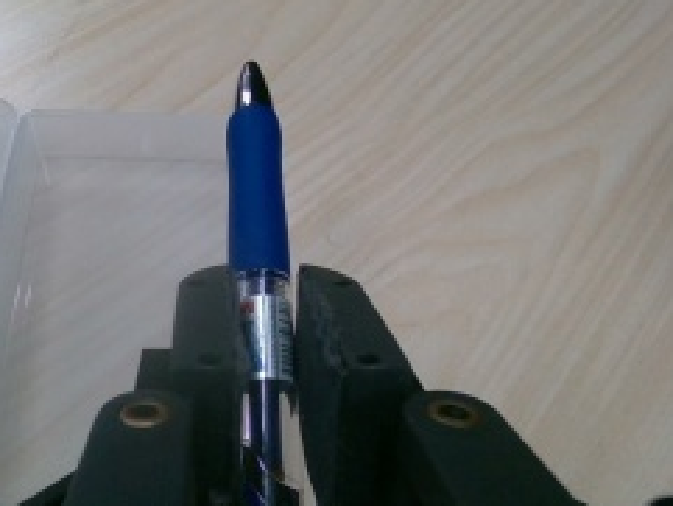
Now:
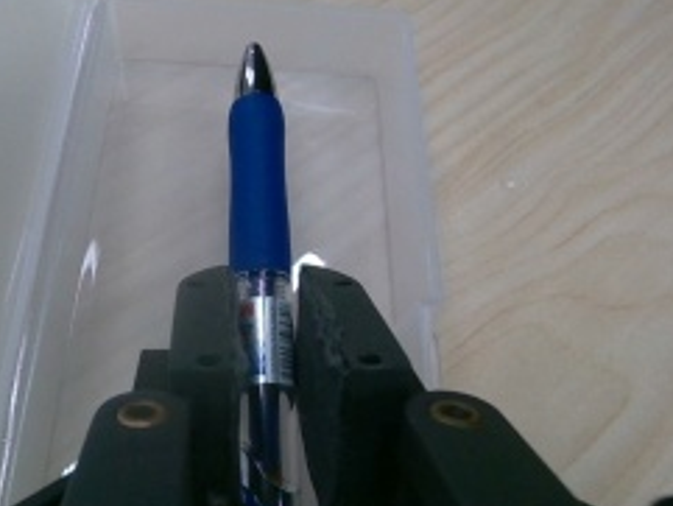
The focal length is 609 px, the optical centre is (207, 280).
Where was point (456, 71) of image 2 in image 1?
[297, 154]
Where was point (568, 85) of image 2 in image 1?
[380, 161]
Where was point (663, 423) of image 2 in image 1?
hidden
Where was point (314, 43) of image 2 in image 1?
[188, 138]
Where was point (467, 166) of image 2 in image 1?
[301, 226]
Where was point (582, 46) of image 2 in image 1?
[392, 131]
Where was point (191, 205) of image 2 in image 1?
[94, 265]
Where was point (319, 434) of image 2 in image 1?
on the gripper
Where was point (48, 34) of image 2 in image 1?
out of view
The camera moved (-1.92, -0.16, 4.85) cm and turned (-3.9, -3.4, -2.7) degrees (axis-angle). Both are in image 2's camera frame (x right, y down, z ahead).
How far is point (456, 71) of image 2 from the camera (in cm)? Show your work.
Match in image 1: (297, 154)
Lens distortion: small
Without the rotation = (297, 154) rotated by (3.9, 3.4, 2.7) degrees = (343, 114)
Shift in x = 343 - 456 = -113 px
Pixels from centre = 343 - 207 = 136 px
Depth = (focal length * move right - pixels from centre * move ahead) / shift = (609 * (-1.92) - 136 * 4.85) / (-113) = (-1169.28 - 659.6) / (-113) = -1828.88 / (-113) = 16.2 cm
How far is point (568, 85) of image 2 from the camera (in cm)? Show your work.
Match in image 1: (380, 161)
Lens distortion: small
Without the rotation = (380, 161) rotated by (3.9, 3.4, 2.7) degrees = (429, 124)
Shift in x = 429 - 568 = -139 px
Pixels from centre = 429 - 207 = 222 px
Depth = (focal length * move right - pixels from centre * move ahead) / shift = (609 * (-1.92) - 222 * 4.85) / (-139) = (-1169.28 - 1076.7) / (-139) = -2245.98 / (-139) = 16.2 cm
